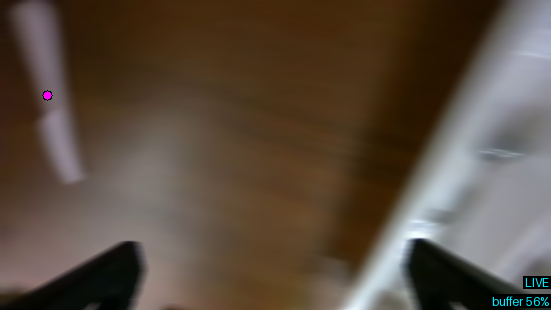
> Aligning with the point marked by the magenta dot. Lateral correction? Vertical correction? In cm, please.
21.6 cm left and 0.9 cm up
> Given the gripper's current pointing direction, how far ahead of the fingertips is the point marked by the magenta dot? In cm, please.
18.8 cm
